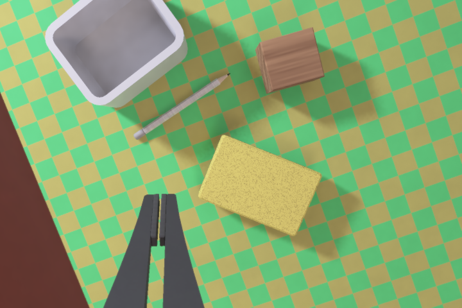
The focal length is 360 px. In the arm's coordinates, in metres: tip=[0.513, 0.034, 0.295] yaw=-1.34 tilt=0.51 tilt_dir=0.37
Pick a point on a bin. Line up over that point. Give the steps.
Bin: at (116, 46)
Spot straight below the gripper: (191, 150)
Error right in the picture ~ -0.082 m
Error up in the picture ~ 0.120 m
Picture right, in the arm's axes = (cos(yaw), sin(yaw)) = (cos(-1.34), sin(-1.34)) = (0.229, -0.973)
Picture up, in the arm's axes = (-sin(yaw), cos(yaw)) = (0.973, 0.229)
Move = error right * picture right + error up * picture up = -0.082 * (0.229, -0.973) + 0.120 * (0.973, 0.229) = (0.098, 0.107) m
New position = tip + move = (0.513, 0.034) + (0.098, 0.107) = (0.611, 0.141) m
Length of the move = sqrt(0.098**2 + 0.107**2) = 0.145 m
Lined up already (within 0.02 m)? 0.145 >= 0.02, so no
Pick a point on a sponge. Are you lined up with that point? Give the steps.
Sponge: at (259, 184)
Spot straight below the gripper: (191, 150)
Error right in the picture ~ 0.074 m
Error up in the picture ~ -0.036 m
Picture right, in the arm's axes = (cos(yaw), sin(yaw)) = (cos(-1.34), sin(-1.34)) = (0.229, -0.973)
Picture up, in the arm's axes = (-sin(yaw), cos(yaw)) = (0.973, 0.229)
Move = error right * picture right + error up * picture up = 0.074 * (0.229, -0.973) + (-0.036) * (0.973, 0.229) = (-0.018, -0.080) m
New position = tip + move = (0.513, 0.034) + (-0.018, -0.080) = (0.495, -0.046) m
Length of the move = sqrt((-0.018)**2 + (-0.080)**2) = 0.082 m
Lined up (within 0.02 m)? 0.082 >= 0.02, so no
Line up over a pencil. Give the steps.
Pencil: at (180, 107)
Spot straight below the gripper: (191, 150)
Error right in the picture ~ -0.011 m
Error up in the picture ~ 0.050 m
Picture right, in the arm's axes = (cos(yaw), sin(yaw)) = (cos(-1.34), sin(-1.34)) = (0.229, -0.973)
Picture up, in the arm's axes = (-sin(yaw), cos(yaw)) = (0.973, 0.229)
Move = error right * picture right + error up * picture up = -0.011 * (0.229, -0.973) + 0.050 * (0.973, 0.229) = (0.046, 0.022) m
New position = tip + move = (0.513, 0.034) + (0.046, 0.022) = (0.559, 0.056) m
Length of the move = sqrt(0.046**2 + 0.022**2) = 0.051 m
Lined up already (within 0.02 m)? 0.051 >= 0.02, so no
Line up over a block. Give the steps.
Block: at (289, 60)
Spot straight below the gripper: (191, 150)
Error right in the picture ~ 0.103 m
Error up in the picture ~ 0.092 m
Picture right, in the arm's axes = (cos(yaw), sin(yaw)) = (cos(-1.34), sin(-1.34)) = (0.229, -0.973)
Picture up, in the arm's axes = (-sin(yaw), cos(yaw)) = (0.973, 0.229)
Move = error right * picture right + error up * picture up = 0.103 * (0.229, -0.973) + 0.092 * (0.973, 0.229) = (0.113, -0.079) m
New position = tip + move = (0.513, 0.034) + (0.113, -0.079) = (0.626, -0.045) m
Length of the move = sqrt(0.113**2 + (-0.079)**2) = 0.138 m
Lined up already (within 0.02 m)? 0.138 >= 0.02, so no
